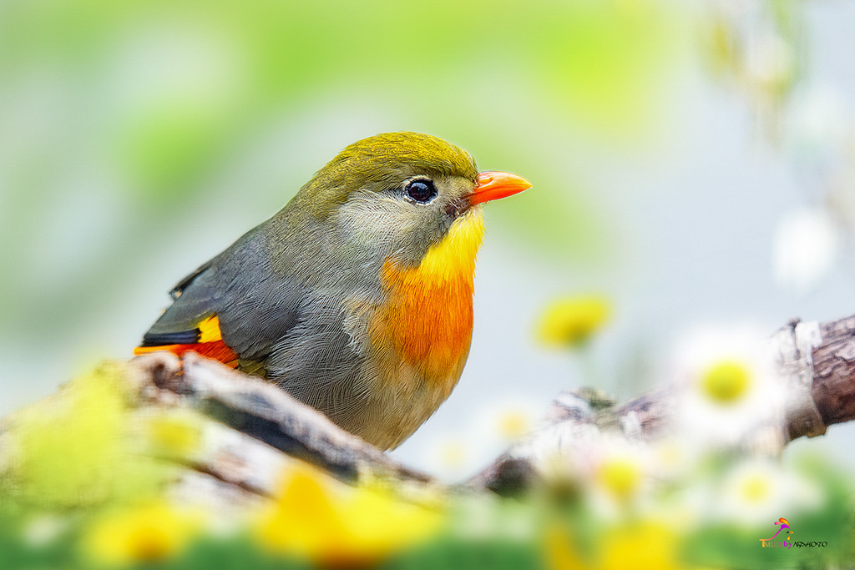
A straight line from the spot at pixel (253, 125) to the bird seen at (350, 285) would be 9.9 cm long.
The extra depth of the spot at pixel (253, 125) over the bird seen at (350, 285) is 8.5 cm.
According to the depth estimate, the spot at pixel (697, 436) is 18.0 cm from the camera.
